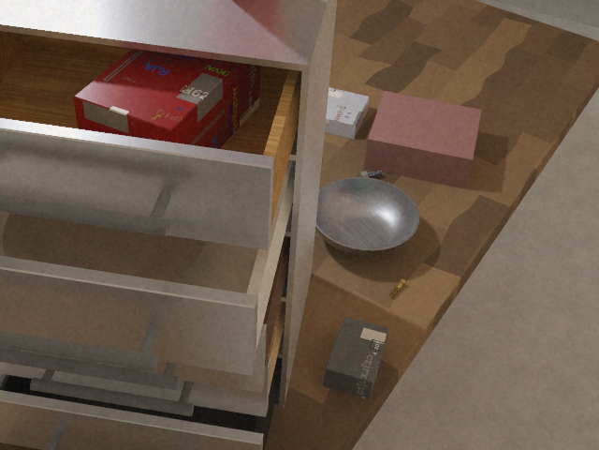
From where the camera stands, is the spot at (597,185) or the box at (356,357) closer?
the box at (356,357)

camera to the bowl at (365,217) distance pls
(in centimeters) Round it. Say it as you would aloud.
one hundred twelve centimetres

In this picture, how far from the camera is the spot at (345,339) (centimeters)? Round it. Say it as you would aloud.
ninety-three centimetres

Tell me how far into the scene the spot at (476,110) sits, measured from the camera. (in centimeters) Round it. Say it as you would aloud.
one hundred twenty-three centimetres

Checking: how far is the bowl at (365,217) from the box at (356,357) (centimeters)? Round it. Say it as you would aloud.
twenty-six centimetres

